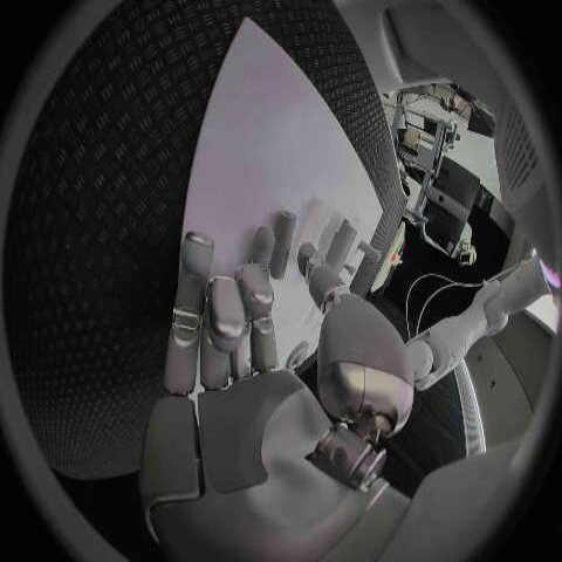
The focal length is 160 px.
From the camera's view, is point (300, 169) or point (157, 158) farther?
point (300, 169)

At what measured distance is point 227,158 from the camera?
0.267 feet

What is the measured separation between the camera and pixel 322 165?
0.433 feet

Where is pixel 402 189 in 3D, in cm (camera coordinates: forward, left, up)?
(37.7, -40.3, 23.4)

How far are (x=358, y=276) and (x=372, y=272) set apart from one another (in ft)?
0.620

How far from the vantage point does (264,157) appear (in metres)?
0.095

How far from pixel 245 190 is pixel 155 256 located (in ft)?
0.230

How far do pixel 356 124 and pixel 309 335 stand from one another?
1.025ft

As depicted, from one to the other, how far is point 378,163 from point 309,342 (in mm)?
333

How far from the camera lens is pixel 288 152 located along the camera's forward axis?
0.105 meters

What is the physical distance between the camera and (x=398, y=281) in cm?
190.4

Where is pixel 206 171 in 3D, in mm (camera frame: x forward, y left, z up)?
(77, 41, 50)

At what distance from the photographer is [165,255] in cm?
8.7

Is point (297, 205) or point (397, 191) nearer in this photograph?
point (297, 205)

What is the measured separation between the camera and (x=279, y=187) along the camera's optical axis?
0.115m

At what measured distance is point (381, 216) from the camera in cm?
31.7

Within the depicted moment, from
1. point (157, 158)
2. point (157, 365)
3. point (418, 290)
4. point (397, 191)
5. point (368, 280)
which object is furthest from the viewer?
point (418, 290)

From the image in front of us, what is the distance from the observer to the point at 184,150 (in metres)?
0.067

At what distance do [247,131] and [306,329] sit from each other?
0.273 meters

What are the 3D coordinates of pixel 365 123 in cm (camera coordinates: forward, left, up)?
(14.3, -11.4, 16.1)

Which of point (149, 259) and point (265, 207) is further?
point (265, 207)

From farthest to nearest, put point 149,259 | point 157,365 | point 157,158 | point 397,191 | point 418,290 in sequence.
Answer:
point 418,290, point 397,191, point 157,365, point 149,259, point 157,158

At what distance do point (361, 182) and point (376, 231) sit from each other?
0.684ft
